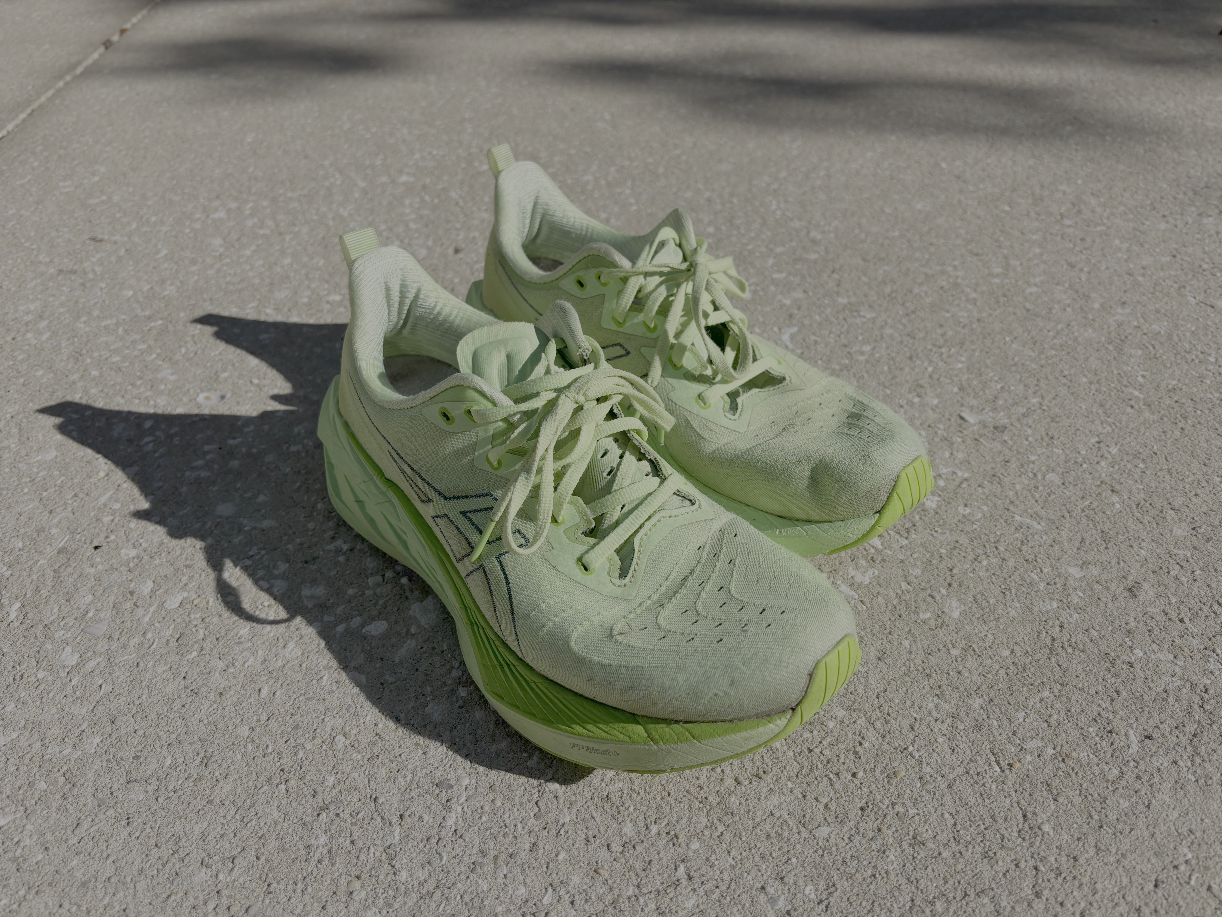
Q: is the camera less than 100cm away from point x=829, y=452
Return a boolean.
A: True
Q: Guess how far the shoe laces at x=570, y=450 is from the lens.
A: Looks like 59.0cm.
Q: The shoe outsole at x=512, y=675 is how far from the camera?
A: Roughly 57.6cm.
